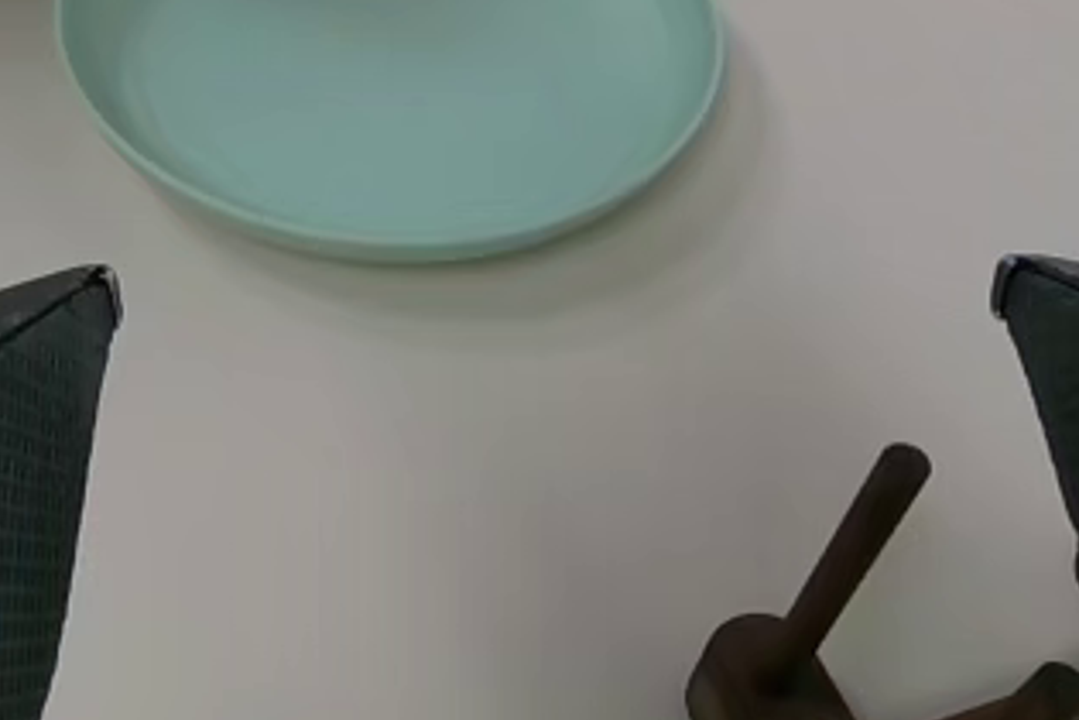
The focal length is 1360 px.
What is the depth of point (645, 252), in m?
0.349
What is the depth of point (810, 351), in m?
0.330
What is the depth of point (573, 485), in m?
0.300
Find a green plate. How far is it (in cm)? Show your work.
Position in the image: (423, 42)
Edges: (59, 41), (724, 41)
Apparent size = 724 − 59 = 665 px
Real size ≈ 18.8 cm
Depth = focal length × real size / apparent size = 1360 × 18.8 / 665 = 38.4 cm
